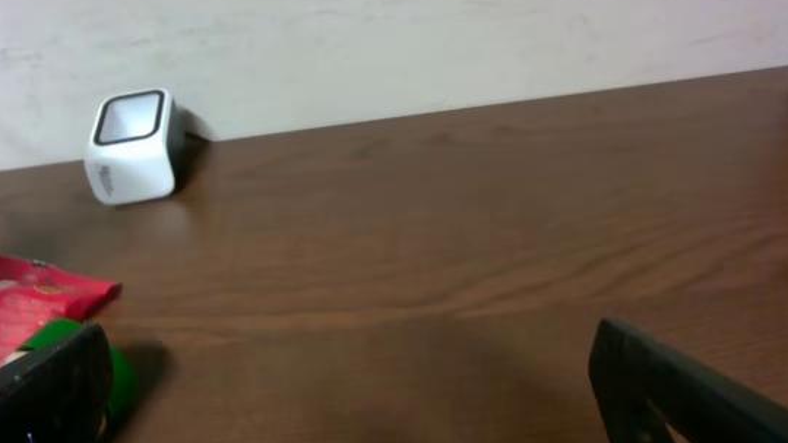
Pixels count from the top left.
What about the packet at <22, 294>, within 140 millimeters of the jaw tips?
no
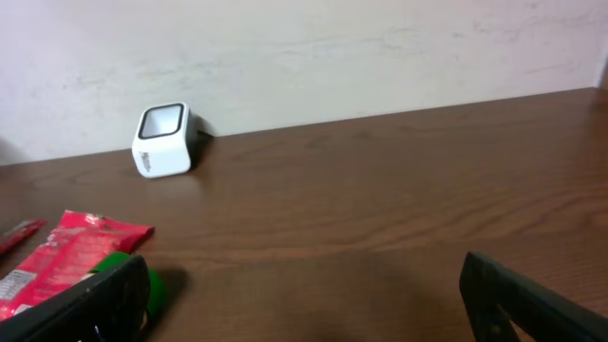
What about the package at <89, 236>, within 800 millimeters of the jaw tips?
yes
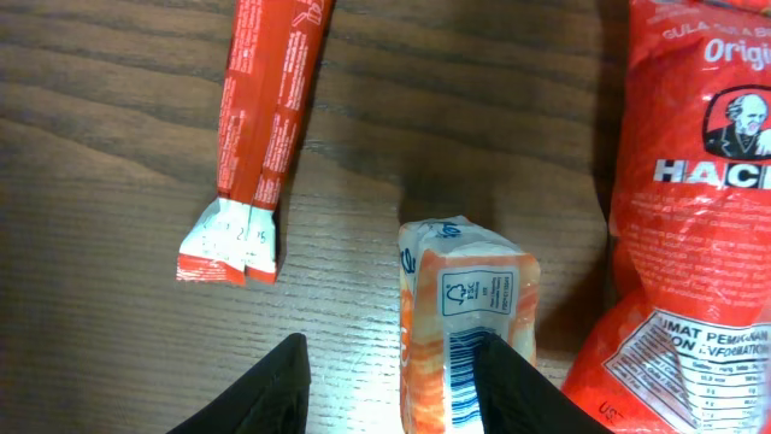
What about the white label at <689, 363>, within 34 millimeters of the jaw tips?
no
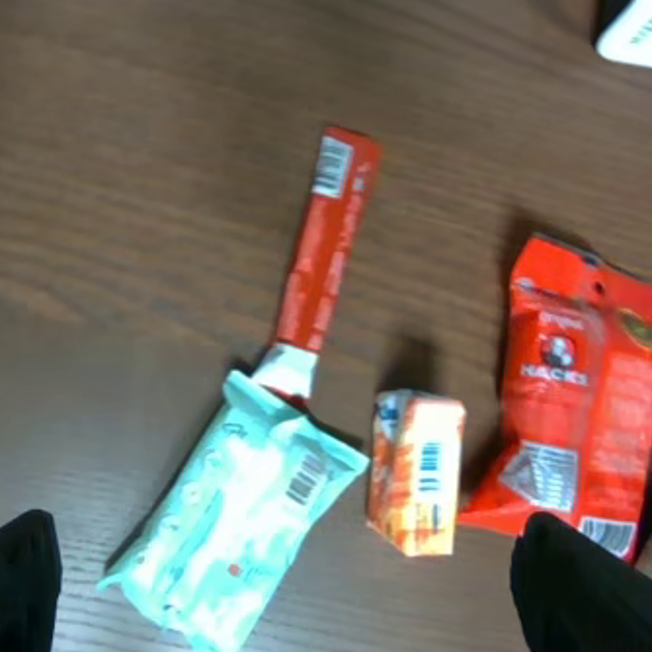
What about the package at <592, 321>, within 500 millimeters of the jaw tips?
yes
